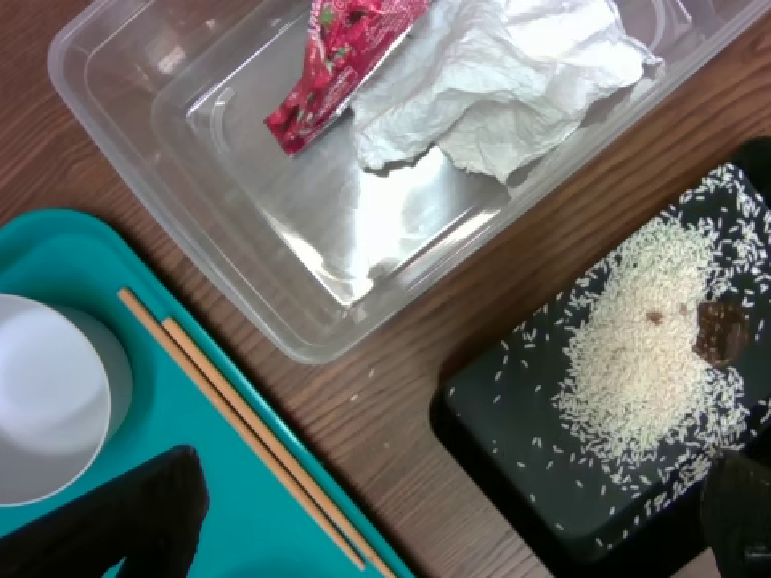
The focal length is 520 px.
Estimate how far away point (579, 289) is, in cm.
34.4
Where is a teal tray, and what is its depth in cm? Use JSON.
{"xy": [58, 259], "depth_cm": 32.5}
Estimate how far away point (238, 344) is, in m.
0.339
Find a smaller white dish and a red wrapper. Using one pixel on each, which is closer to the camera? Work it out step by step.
Smaller white dish: at (36, 370), depth ≈ 32.4 cm
Red wrapper: at (357, 26), depth ≈ 28.7 cm
Depths: 28.7 < 32.4
Answer: red wrapper
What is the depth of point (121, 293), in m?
0.326
